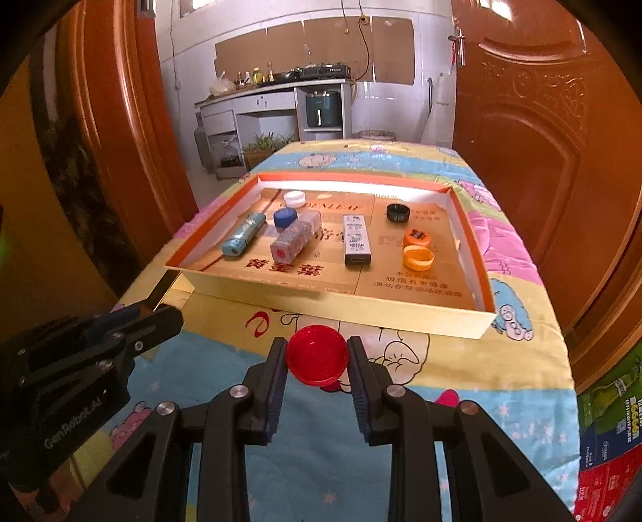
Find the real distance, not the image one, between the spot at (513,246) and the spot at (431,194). ~13.6 cm
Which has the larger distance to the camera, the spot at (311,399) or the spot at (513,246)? the spot at (513,246)
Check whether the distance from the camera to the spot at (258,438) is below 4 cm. nope
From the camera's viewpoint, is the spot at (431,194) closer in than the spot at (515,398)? nope
